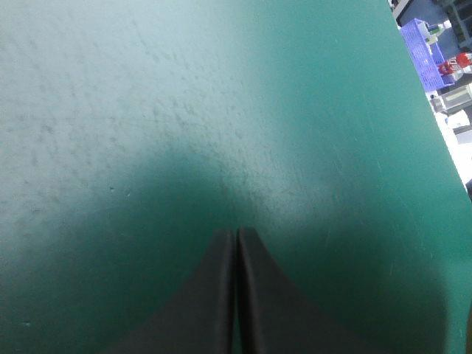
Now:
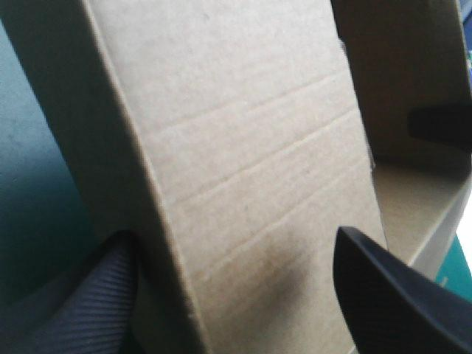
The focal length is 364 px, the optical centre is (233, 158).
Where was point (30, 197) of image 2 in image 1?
[148, 213]
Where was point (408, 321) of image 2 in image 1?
on the gripper
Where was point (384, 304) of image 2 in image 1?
on the gripper
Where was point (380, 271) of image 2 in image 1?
on the gripper
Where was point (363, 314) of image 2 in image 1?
on the gripper
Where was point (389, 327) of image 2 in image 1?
on the gripper
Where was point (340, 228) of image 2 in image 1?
on the gripper
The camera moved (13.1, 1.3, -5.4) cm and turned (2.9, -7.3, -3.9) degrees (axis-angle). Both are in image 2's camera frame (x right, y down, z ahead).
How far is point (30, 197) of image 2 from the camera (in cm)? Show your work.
Match in image 1: (148, 213)
Lens distortion: small
Without the rotation = (148, 213) rotated by (-2.9, 7.3, 3.9) degrees = (191, 226)
Parallax in x = 191 − 30 = 161 px
Pixels from centre = 191 − 233 = -42 px
Depth = (focal length × move right − pixels from centre × move ahead) ÷ parallax = (364 × 13.1 − (-42) × (-5.4)) ÷ 161 = (4768.4 − 226.8) ÷ 161 = 4541.6 ÷ 161 = 28.2 cm
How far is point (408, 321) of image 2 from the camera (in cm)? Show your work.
Match in image 1: it moves with the camera, so can't triangulate
Depth by eye ≈ 7.4 cm
